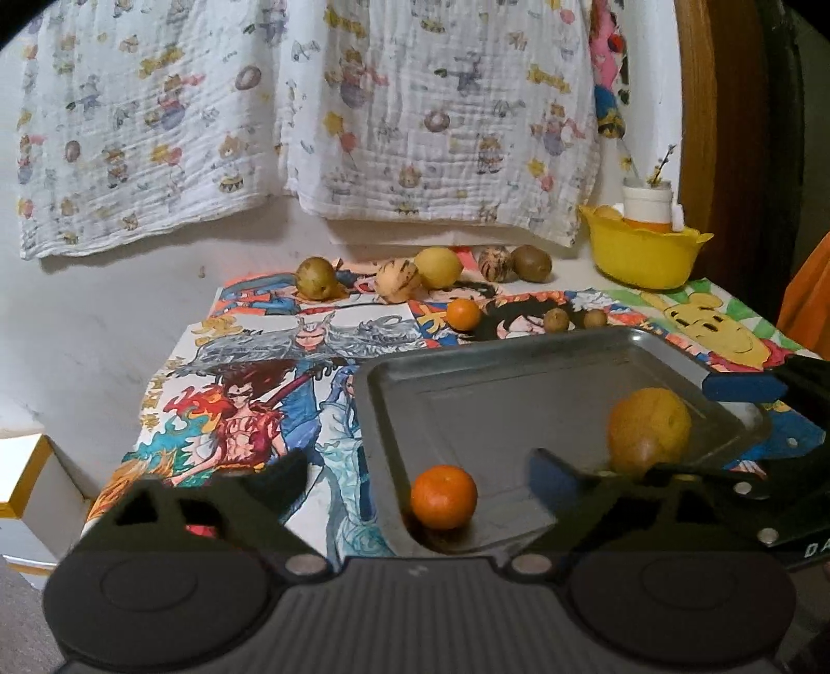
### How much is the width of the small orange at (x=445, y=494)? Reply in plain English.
32 millimeters, roughly.

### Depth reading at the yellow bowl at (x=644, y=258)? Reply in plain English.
That's 458 millimeters.

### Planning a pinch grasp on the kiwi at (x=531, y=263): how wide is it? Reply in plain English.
I'd estimate 58 millimeters.

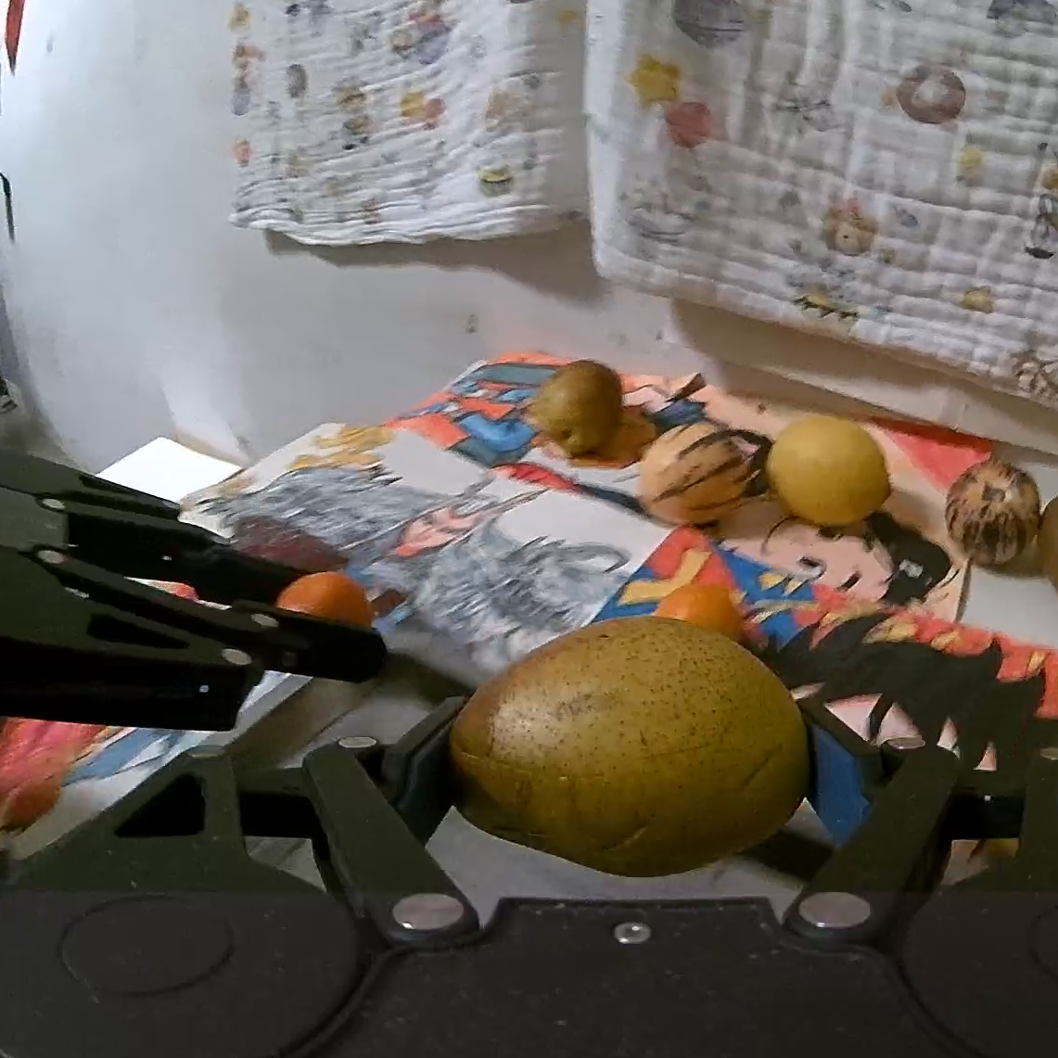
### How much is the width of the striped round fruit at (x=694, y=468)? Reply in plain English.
53 millimeters, roughly.

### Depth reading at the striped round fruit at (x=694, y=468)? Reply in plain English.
That's 317 millimeters.

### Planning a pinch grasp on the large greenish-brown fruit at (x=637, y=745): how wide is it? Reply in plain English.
I'd estimate 59 millimeters.

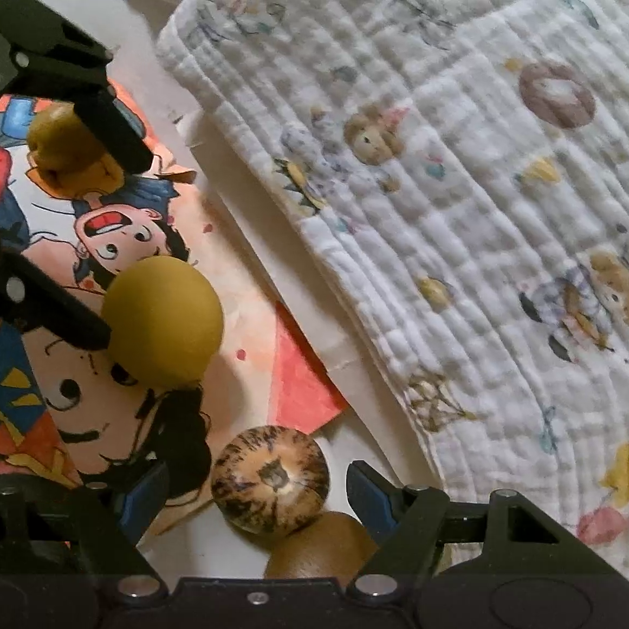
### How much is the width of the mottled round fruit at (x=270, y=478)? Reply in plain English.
49 millimeters, roughly.

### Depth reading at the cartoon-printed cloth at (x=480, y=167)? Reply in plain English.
That's 137 millimeters.

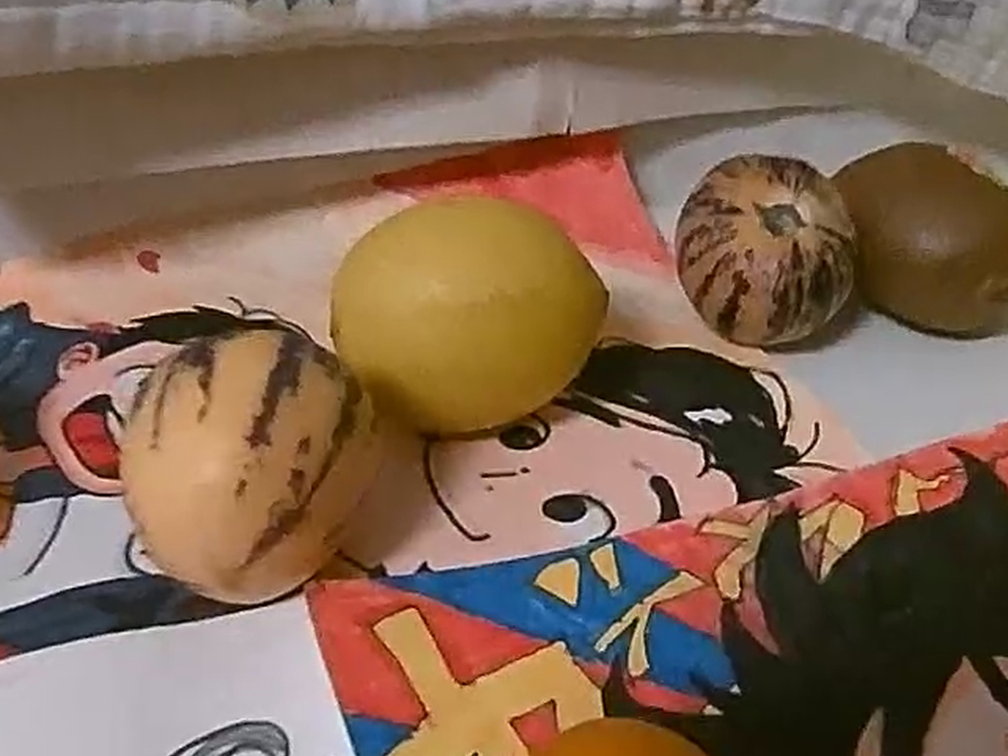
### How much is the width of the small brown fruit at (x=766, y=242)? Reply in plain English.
46 millimeters, roughly.

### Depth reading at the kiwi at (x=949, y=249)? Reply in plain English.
That's 302 millimeters.

